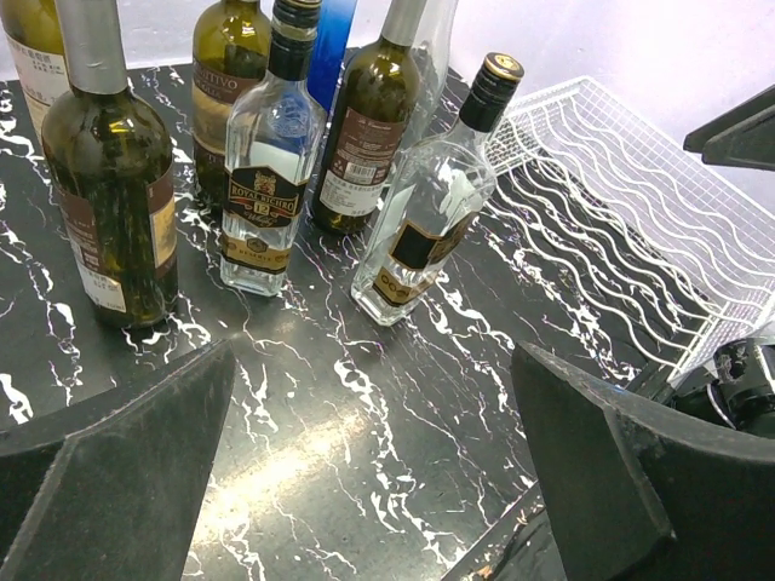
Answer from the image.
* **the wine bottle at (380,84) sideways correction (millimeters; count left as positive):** -3
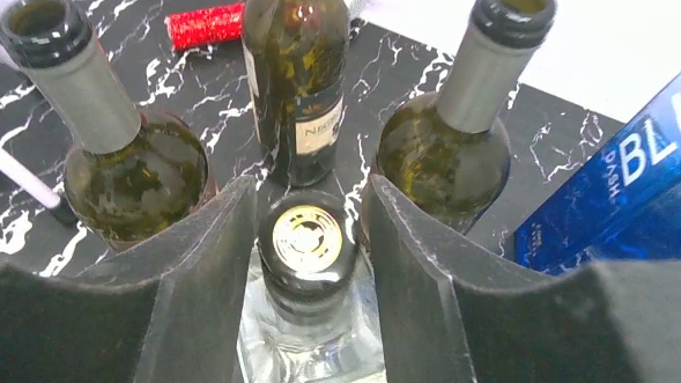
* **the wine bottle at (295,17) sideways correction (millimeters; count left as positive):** +11
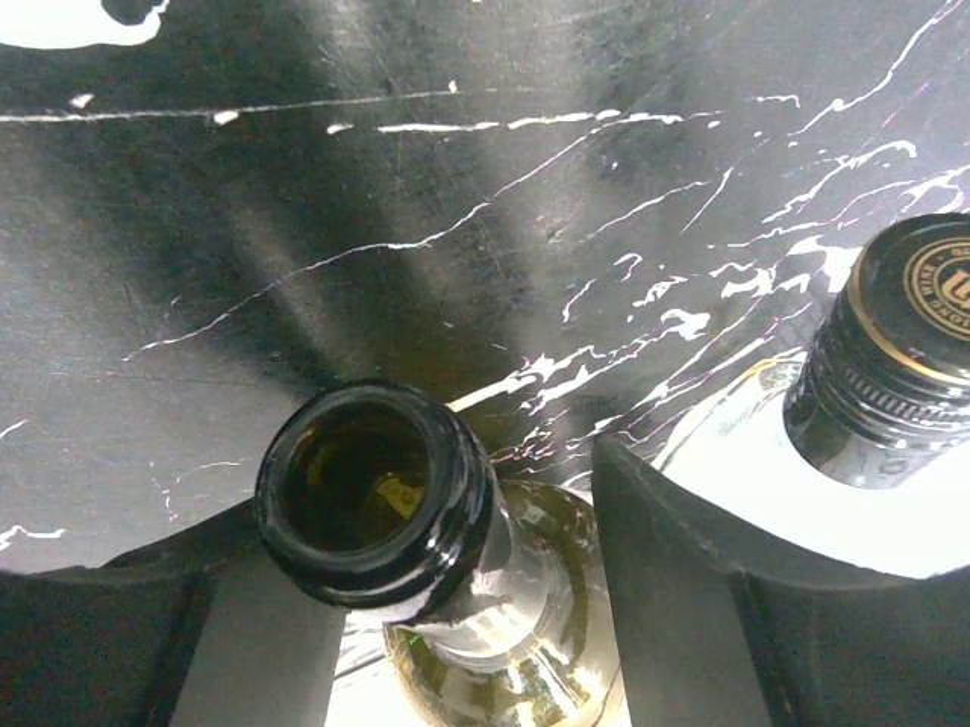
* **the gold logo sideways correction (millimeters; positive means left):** -65
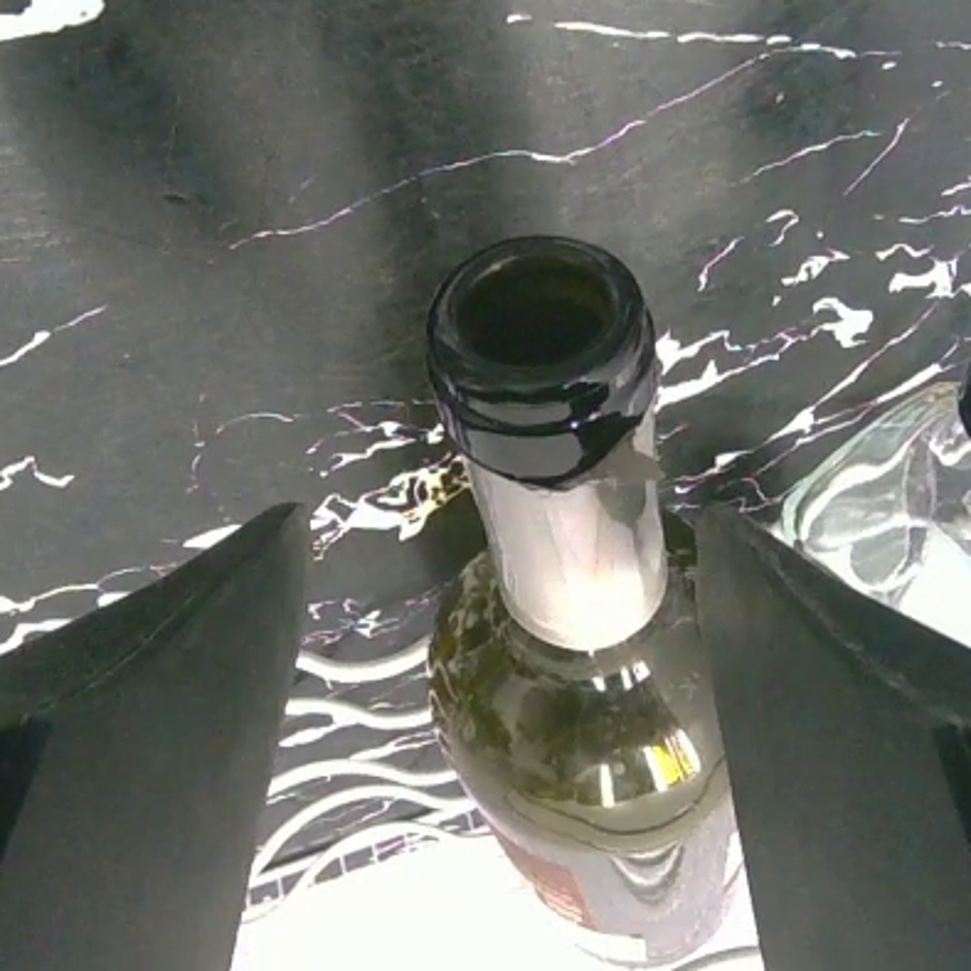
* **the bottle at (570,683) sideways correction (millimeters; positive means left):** -13
